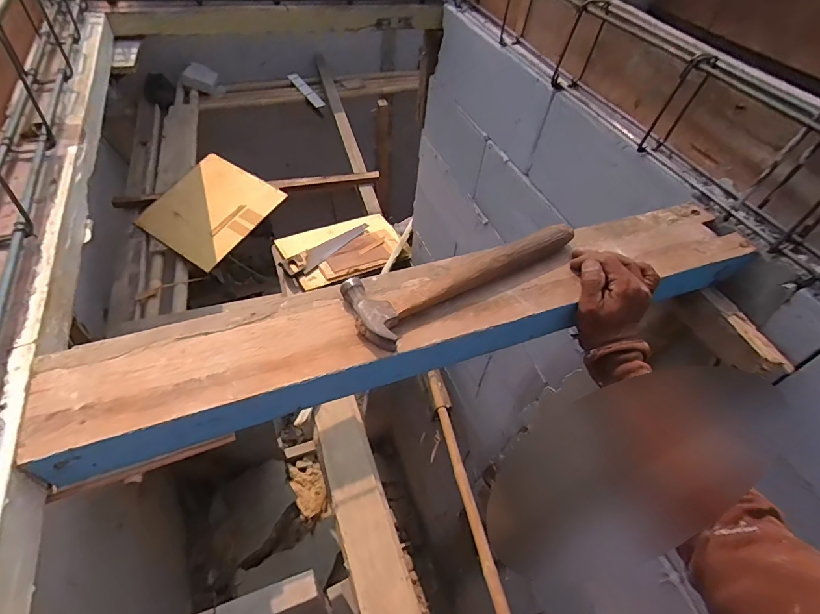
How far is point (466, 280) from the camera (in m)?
0.459
